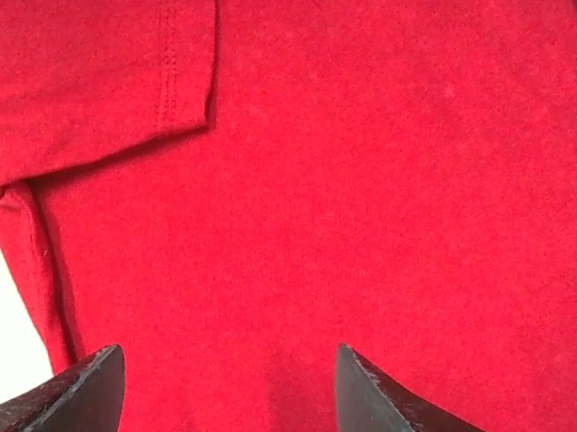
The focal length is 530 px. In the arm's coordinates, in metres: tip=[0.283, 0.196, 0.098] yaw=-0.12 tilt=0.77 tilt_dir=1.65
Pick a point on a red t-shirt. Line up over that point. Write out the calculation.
Red t-shirt: pixel (239, 176)
Spot straight below the gripper: (270, 313)
Error right in the image ~ -0.014 m
Error up in the image ~ 0.059 m
Image right, in the arm's axes = (cos(yaw), sin(yaw)) = (cos(-0.12), sin(-0.12)) = (0.993, -0.120)
Image up, in the arm's axes = (-sin(yaw), cos(yaw)) = (0.120, 0.993)
Move = error right * image right + error up * image up = -0.014 * (0.993, -0.120) + 0.059 * (0.120, 0.993) = (-0.007, 0.060) m
New position = tip + move = (0.283, 0.196) + (-0.007, 0.060) = (0.276, 0.256) m
Distance to move = sqrt((-0.007)**2 + 0.060**2) = 0.060 m
Lined up before the move (within 0.02 m)? 0.060 >= 0.02, so no
